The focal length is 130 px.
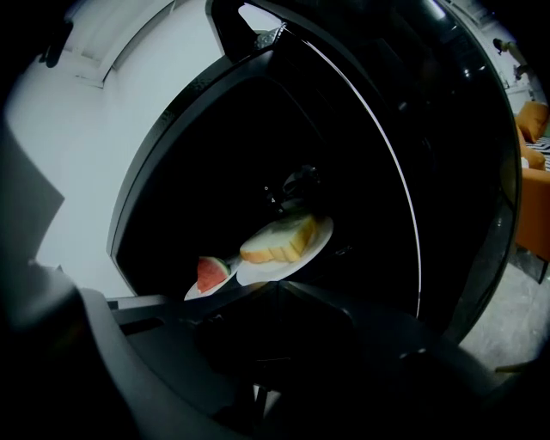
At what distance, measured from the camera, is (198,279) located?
0.200 m

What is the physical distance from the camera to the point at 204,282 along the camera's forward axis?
7.59 inches

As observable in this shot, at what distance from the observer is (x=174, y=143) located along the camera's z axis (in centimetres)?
6.9

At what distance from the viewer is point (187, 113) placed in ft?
0.199

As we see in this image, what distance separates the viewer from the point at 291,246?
130 millimetres
